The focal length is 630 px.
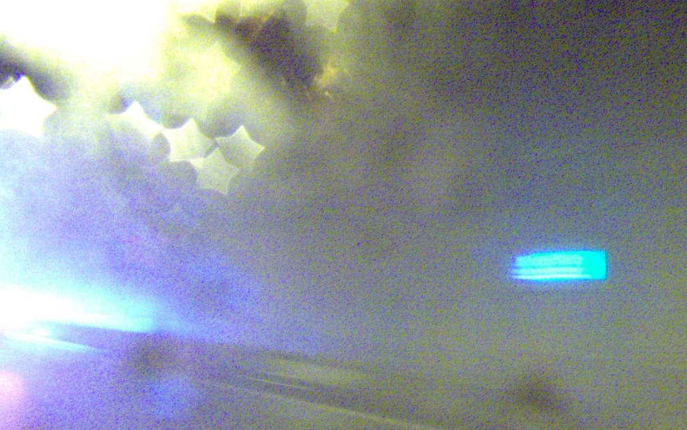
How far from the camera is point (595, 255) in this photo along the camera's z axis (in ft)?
20.6

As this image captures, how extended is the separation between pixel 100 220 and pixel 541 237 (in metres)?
12.9

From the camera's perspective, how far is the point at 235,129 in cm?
1130

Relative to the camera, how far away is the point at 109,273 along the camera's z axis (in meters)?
16.4

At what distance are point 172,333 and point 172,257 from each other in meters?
1.55

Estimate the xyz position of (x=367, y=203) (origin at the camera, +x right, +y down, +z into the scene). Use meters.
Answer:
(0.37, -0.15, 8.96)

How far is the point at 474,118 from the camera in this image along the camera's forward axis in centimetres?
749

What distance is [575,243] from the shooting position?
6.49 m

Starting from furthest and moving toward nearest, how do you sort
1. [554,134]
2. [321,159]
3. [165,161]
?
[165,161], [321,159], [554,134]

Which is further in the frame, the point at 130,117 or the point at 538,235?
the point at 130,117

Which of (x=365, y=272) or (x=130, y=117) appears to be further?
(x=130, y=117)

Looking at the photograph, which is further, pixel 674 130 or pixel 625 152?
pixel 625 152

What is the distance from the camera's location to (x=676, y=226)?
5649mm

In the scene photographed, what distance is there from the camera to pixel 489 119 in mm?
7275

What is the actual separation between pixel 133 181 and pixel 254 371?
5989 mm

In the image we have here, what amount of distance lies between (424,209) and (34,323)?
5931 millimetres

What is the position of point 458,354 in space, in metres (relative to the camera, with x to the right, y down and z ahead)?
(1.42, 1.66, 7.48)

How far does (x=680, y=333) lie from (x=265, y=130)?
23.6ft

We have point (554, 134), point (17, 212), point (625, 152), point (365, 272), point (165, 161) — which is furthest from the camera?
point (17, 212)

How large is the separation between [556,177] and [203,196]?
25.4 feet

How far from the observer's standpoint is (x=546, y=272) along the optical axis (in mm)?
6716

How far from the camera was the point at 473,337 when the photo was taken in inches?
288

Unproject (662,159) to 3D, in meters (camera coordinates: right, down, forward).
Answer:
(3.06, -0.53, 5.72)
